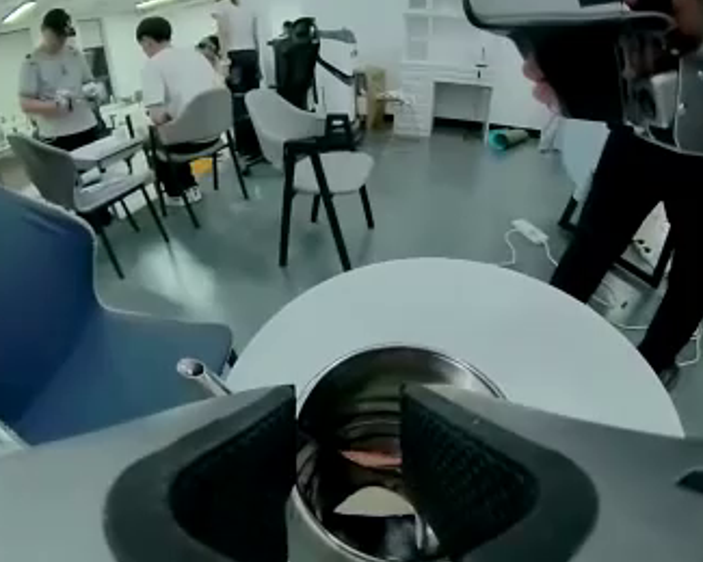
(1) Distance of pixel (332, 346) from camera < 1.9 ft? (yes/no)
Solution: Yes.
(2) Find the real distance, not the image one, between pixel (245, 197) and pixel (269, 115).
Solution: About 3.5 ft.
(3) Taking depth into account, what's the distance between pixel (290, 247) and pixel (429, 327)?
Solution: About 5.0 ft.
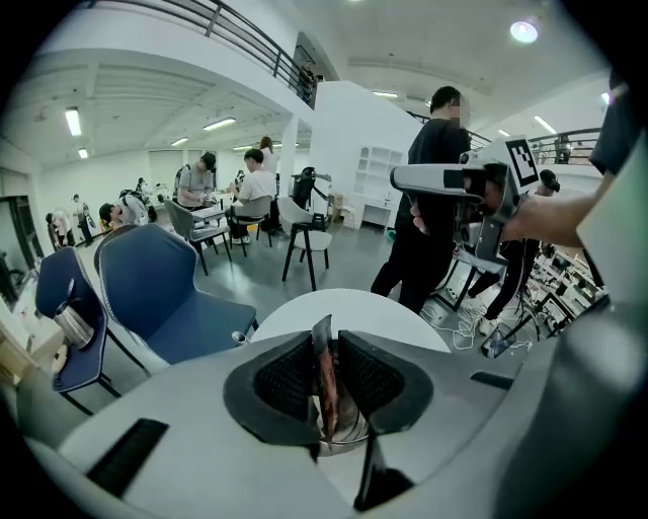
(4) Distance of pixel (327, 230) from camera < 6 ft? (yes/no)
Solution: No.
(5) Find the real distance, not the image one, between pixel (293, 183) and pixel (374, 327).
Solution: About 11.9 ft.
(6) Taking depth into account, what's the distance between pixel (377, 161) and pixel (384, 326)?
Solution: About 13.1 ft.
